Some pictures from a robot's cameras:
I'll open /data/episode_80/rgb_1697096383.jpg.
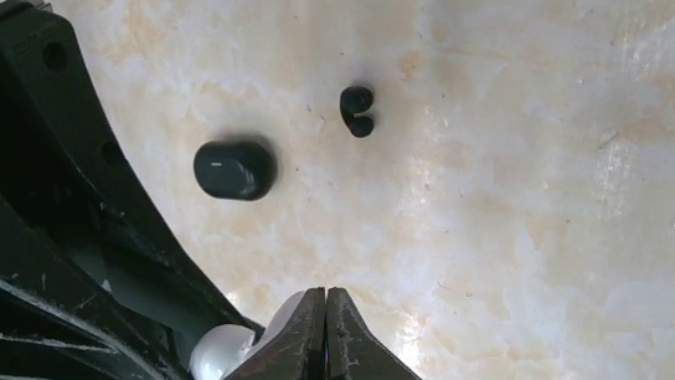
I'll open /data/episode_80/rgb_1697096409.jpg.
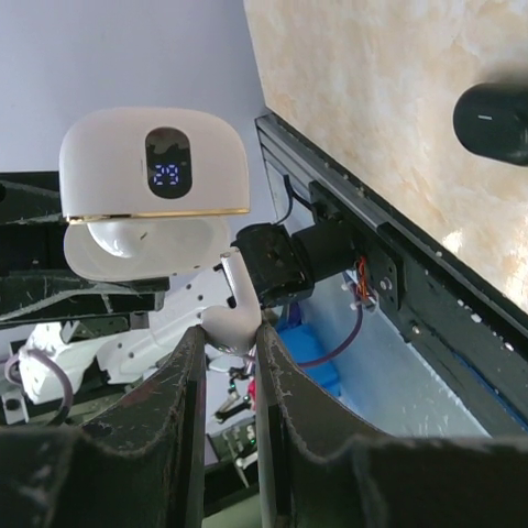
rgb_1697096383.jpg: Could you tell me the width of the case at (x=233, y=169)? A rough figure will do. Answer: 38 mm wide.
